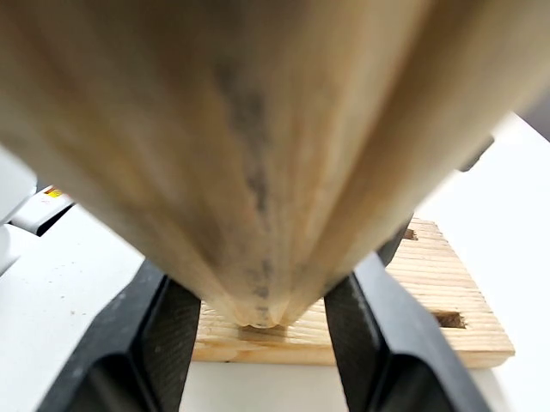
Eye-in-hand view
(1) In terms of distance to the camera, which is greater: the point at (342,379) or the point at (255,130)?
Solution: From the camera's viewpoint, the farther of the point at (342,379) and the point at (255,130) is the point at (342,379).
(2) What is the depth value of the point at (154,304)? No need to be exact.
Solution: The point at (154,304) has a depth from the camera of 62 millimetres.
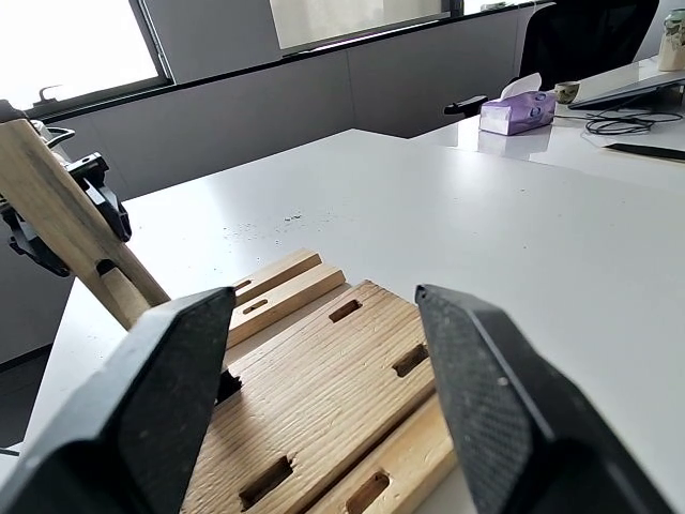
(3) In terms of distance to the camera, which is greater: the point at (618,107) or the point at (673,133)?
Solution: From the camera's viewpoint, the farther of the point at (618,107) and the point at (673,133) is the point at (618,107).
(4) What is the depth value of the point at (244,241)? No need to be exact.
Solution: The point at (244,241) has a depth from the camera of 522 millimetres.
